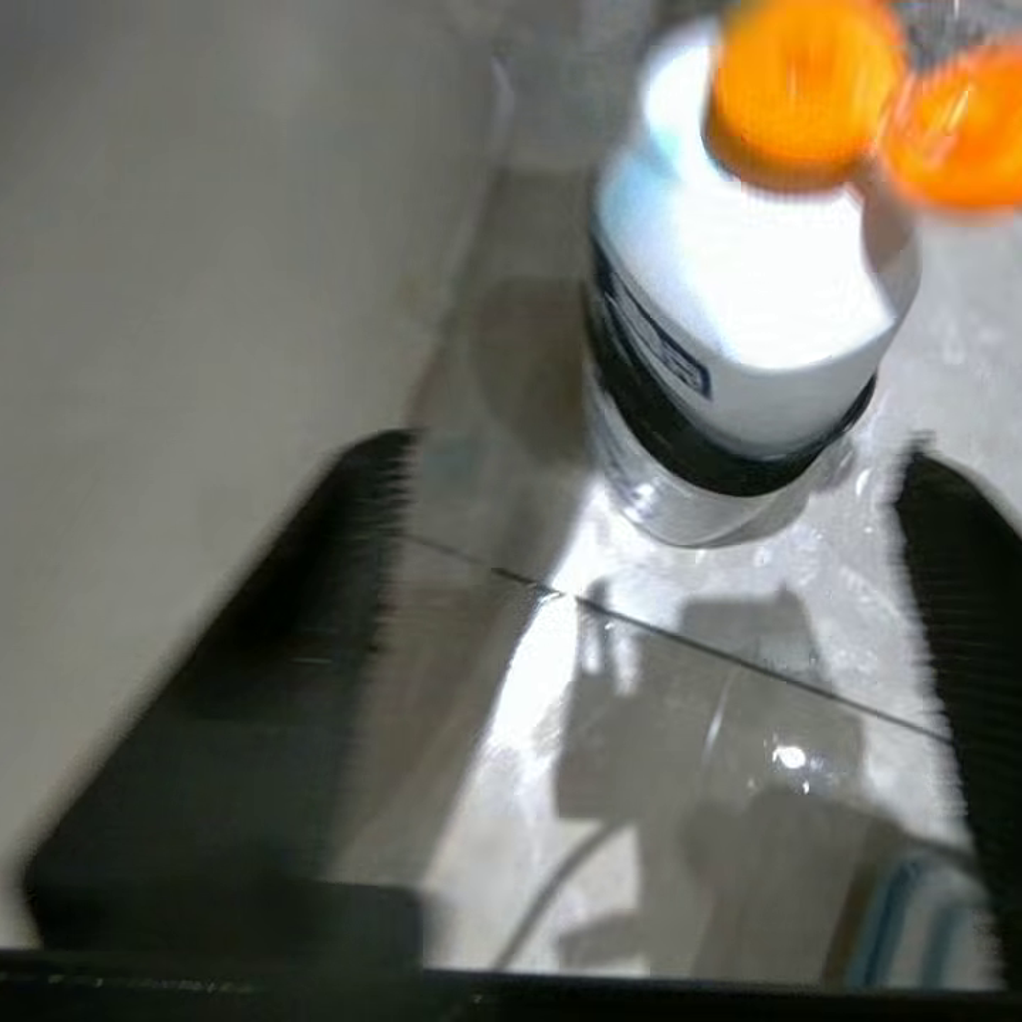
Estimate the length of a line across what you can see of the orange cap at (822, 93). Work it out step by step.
Real size ≈ 2.7 cm
Endpoints: (711, 93), (894, 93)
Size in pixels = 894 - 711 = 183 px
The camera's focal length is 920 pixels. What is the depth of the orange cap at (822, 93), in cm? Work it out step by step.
Distance = focal length * real size / size in pixels = 920 * 2.7 / 183 = 13.6 cm
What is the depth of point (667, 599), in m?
0.395
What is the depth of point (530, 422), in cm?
40.9
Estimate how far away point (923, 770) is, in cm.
37.3
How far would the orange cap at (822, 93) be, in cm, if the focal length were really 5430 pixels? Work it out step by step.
Distance = focal length * real size / size in pixels = 5430 * 2.7 / 183 = 80.1 cm
